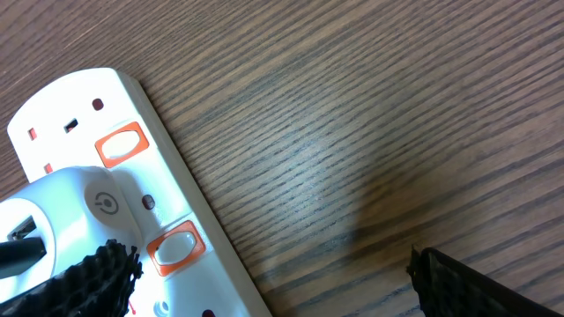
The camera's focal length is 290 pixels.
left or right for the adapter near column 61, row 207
Left

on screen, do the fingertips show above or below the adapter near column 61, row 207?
Below

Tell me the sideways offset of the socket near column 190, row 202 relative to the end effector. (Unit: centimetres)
Left 4.0 cm

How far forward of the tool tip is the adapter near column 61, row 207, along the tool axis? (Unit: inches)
0.3 in

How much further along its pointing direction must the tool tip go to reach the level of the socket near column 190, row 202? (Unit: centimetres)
3.7 cm

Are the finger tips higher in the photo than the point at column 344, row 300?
Yes

